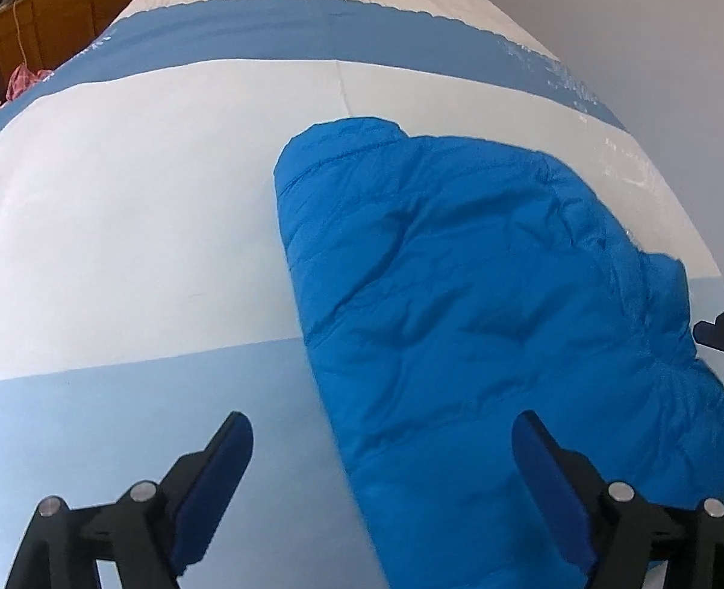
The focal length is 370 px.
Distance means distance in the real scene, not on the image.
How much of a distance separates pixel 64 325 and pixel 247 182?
16.5 centimetres

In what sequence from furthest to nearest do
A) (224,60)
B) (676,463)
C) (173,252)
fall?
(224,60) → (173,252) → (676,463)

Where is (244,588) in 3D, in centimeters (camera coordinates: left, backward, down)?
(6.4, -13.9, 14.8)

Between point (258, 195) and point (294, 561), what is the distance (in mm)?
236

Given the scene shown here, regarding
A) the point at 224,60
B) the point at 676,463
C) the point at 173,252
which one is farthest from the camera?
the point at 224,60

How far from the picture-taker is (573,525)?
0.199ft

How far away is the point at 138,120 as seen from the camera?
27.3cm

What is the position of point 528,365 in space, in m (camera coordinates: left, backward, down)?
(-0.082, -0.167, 0.034)

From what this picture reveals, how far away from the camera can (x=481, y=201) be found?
7.85 inches

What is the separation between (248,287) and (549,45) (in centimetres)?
99.1

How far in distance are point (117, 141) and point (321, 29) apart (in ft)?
1.105

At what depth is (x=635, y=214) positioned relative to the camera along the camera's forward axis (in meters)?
0.405

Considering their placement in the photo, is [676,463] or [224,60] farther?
[224,60]

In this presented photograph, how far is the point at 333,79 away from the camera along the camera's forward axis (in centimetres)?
35.8

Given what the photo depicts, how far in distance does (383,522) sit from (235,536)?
0.260 ft

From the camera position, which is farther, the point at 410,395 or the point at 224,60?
the point at 224,60

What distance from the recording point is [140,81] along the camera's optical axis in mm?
305

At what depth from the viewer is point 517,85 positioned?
1.607ft

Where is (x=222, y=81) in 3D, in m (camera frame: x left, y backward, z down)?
(0.147, -0.321, -0.224)

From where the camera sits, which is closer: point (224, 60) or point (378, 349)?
point (378, 349)

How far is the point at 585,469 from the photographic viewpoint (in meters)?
0.071

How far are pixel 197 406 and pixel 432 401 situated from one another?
12.6 cm

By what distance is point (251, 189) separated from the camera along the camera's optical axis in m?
0.257
